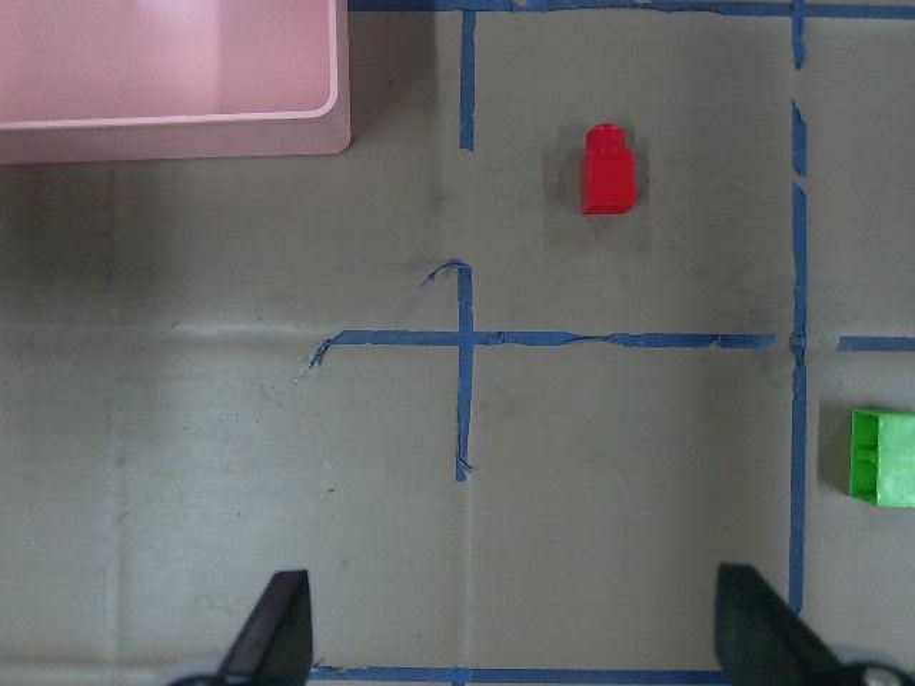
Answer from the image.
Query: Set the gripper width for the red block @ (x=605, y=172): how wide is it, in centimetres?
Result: Looks like 3.6 centimetres.
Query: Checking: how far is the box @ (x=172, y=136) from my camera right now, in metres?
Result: Its depth is about 0.403 metres.
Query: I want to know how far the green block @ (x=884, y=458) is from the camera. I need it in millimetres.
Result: Depth: 440 millimetres.
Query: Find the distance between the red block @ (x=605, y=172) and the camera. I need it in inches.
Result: Maybe 17.5 inches.
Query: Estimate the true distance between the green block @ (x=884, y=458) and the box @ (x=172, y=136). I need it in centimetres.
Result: Around 50.0 centimetres, point to point.
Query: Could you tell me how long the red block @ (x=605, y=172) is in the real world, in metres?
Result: Maybe 0.062 metres.
